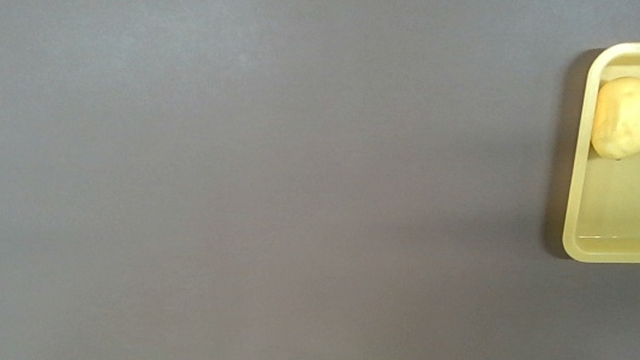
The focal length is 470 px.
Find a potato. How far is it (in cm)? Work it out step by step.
Location: (624, 119)
Edges: (618, 158), (631, 77)
Apparent size = sqrt((631 - 618)**2 + (158 - 77)**2) = 82 px
True size ~ 9.1 cm
Distance = focal length * true size / apparent size = 470 * 9.1 / 82 = 52.2 cm
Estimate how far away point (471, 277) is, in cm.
62.6
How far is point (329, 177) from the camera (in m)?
0.602
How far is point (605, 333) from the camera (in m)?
0.632
